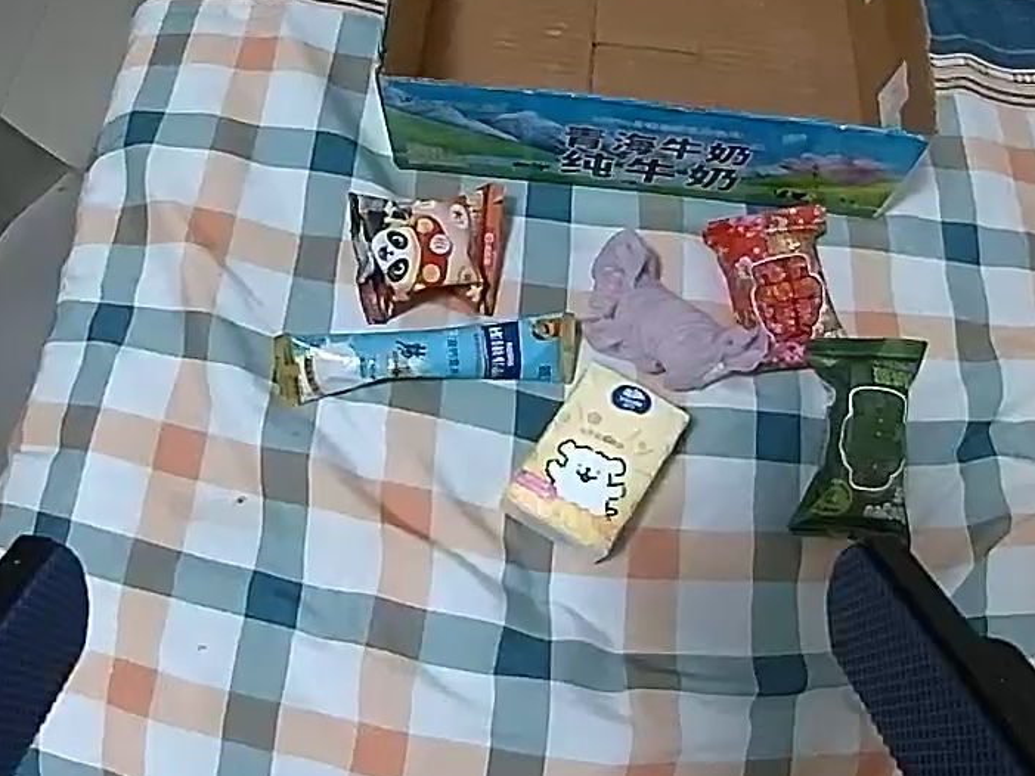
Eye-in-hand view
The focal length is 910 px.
Q: quick one: does the green pack near (x=862, y=440) move right or left to get to the crumpled lilac cloth near (x=659, y=313)?
A: left
Q: If the panda snack pack near (x=423, y=250) stays put, which way does the empty cardboard box near (x=651, y=12) go to reach it, right or left?
A: left
Q: For the red snack pack near (x=774, y=275) to end up horizontally centred in the image, which way sideways does it need to move?
A: left
Q: The long blue tube pack near (x=423, y=360): which way does the yellow tissue pack near (x=600, y=478) have to move to get there, right or left?
A: left
Q: On the screen, to get to the crumpled lilac cloth near (x=659, y=313), which vertical direction does the empty cardboard box near (x=651, y=12) need to take?
A: down
Q: Is the yellow tissue pack near (x=600, y=478) too big across to fit between gripper fingers set to 5.8 inches? Reply YES or NO.
A: NO
